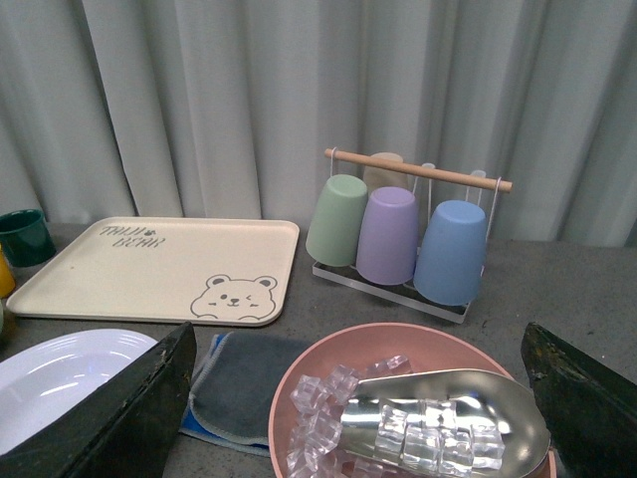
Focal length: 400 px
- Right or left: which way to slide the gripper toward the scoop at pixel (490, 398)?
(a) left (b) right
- b
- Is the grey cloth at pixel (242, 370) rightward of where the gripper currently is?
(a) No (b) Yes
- a
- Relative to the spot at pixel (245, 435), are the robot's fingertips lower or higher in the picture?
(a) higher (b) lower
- a
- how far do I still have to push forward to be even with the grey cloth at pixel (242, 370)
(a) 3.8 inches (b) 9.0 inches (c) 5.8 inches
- b
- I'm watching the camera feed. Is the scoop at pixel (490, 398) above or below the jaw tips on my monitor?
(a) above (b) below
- b
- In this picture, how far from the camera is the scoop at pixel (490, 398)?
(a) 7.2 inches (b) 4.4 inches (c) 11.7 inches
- c
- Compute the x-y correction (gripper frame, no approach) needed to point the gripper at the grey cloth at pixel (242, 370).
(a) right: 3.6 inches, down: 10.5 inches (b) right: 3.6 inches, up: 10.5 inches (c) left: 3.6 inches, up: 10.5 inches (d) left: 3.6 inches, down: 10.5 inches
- d
